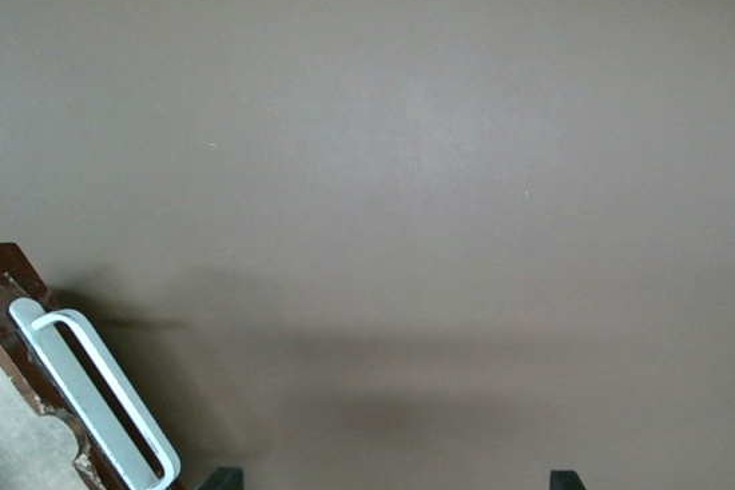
For the fingertips to be even with the dark brown drawer at (34,401), the arm must advance 232 millimeters.
Measured along the approach axis, the fingertips are short of the white handle at (100,406) by 254 millimeters.
The side of the gripper that the white handle at (100,406) is on is the left.
